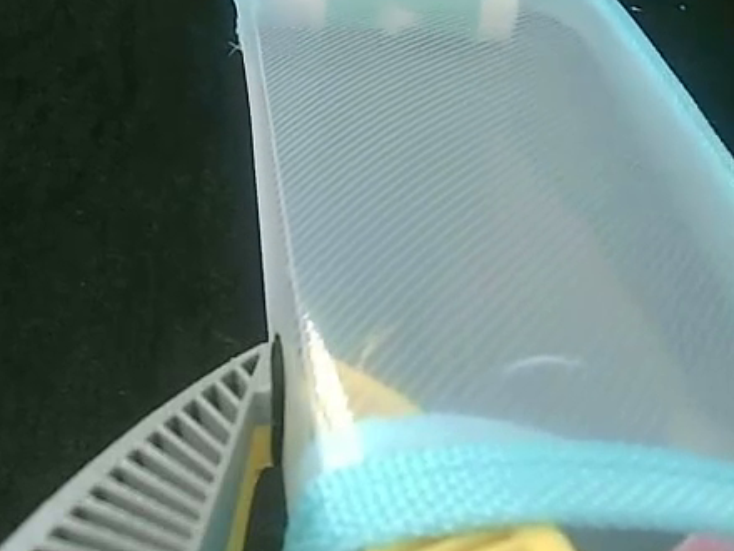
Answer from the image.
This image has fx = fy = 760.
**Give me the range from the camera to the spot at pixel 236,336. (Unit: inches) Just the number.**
8.7

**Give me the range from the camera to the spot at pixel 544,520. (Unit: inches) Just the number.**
3.7

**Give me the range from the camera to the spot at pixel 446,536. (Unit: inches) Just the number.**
3.6

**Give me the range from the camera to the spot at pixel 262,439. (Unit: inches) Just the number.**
4.8

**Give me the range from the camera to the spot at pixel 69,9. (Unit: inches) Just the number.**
9.0

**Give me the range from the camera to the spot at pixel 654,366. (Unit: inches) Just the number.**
7.1

